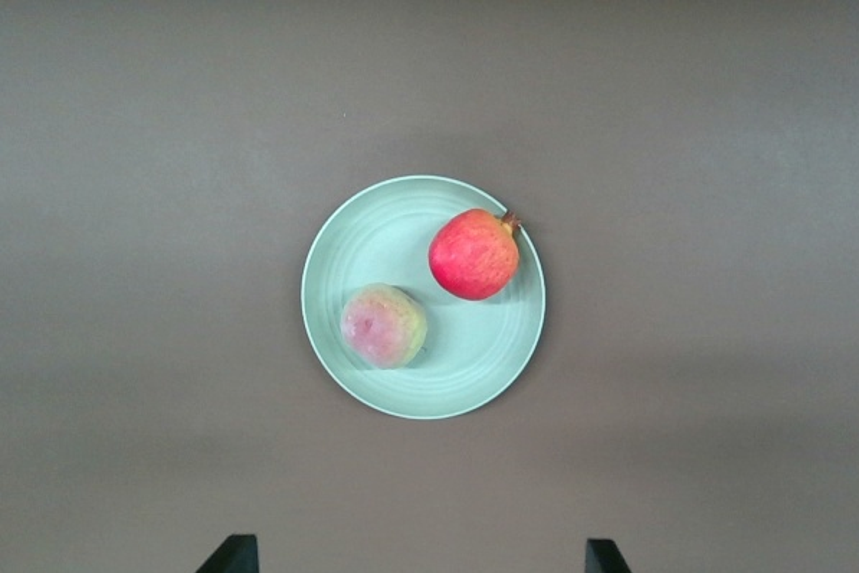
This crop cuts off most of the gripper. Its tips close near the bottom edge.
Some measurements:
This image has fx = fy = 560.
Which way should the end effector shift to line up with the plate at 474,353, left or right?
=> right
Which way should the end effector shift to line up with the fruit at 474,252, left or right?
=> right
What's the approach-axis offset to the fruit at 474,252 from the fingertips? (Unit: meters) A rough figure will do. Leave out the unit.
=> 0.31
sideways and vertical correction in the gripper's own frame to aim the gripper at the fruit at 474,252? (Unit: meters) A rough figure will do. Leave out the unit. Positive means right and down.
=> [0.02, -0.10]
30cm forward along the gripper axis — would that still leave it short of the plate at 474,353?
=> yes
